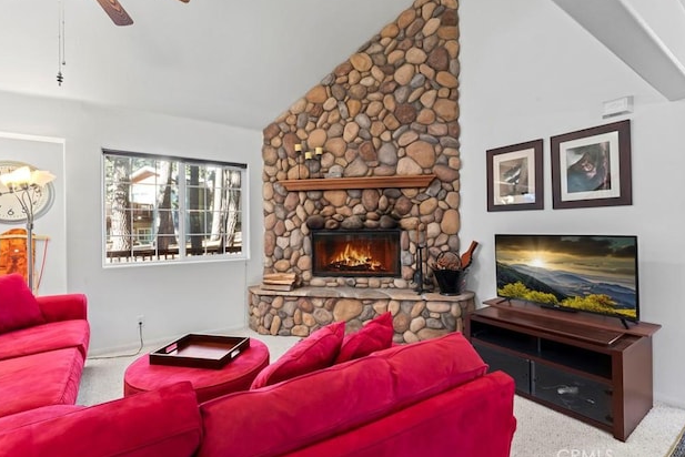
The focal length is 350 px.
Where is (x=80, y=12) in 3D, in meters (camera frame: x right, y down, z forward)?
(-2.04, -1.68, 2.73)

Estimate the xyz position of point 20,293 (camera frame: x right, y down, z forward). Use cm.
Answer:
(-244, 49, 265)

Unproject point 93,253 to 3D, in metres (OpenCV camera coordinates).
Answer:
(-2.46, 0.25, 3.46)

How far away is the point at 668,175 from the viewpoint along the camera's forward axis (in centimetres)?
238

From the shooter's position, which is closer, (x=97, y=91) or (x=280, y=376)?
(x=280, y=376)

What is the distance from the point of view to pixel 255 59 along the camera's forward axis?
12.1ft

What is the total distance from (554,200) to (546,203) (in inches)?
3.1

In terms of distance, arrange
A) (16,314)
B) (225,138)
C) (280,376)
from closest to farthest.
1. (280,376)
2. (16,314)
3. (225,138)

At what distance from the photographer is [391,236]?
13.3ft

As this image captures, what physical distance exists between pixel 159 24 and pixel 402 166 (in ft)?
8.74

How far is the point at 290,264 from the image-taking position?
170 inches

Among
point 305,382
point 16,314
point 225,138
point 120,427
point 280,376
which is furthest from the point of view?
point 225,138

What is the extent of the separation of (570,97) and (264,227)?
3386 millimetres

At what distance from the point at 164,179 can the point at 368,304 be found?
2.67 m

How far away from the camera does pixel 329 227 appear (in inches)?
165

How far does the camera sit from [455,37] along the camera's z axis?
382 centimetres

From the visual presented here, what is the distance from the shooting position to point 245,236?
4447mm

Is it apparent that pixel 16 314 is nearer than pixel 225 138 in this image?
Yes

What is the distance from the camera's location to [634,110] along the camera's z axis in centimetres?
250

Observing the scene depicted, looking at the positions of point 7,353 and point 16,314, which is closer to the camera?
point 7,353

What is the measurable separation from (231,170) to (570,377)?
394 centimetres

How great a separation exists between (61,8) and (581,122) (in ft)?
13.5

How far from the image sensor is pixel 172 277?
3871mm
